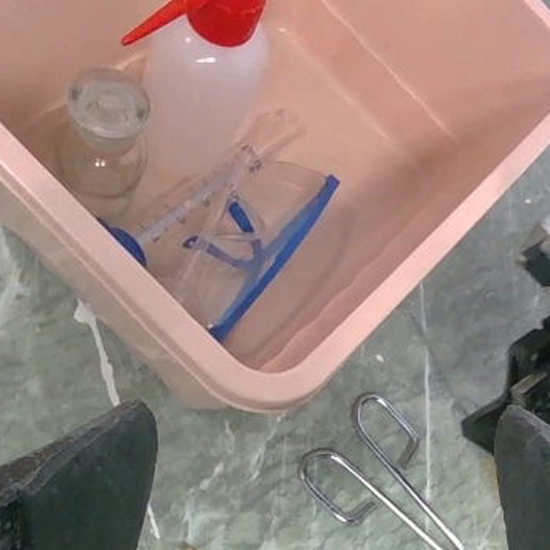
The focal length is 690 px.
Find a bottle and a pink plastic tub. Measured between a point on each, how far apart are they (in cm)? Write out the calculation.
Bottle: pixel (210, 40), depth ≈ 32.7 cm
Pink plastic tub: pixel (430, 75), depth ≈ 44.8 cm
Gap in the image plane ≈ 12.2 cm
Depth gap = 44.8 - 32.7 = 12.1 cm
Total distance = √(gap in the image plane² + depth gap²) = √(12.2² + 12.1²) = 17.2 cm
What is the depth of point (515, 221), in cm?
52.3
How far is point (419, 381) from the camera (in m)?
0.449
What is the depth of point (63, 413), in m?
0.360
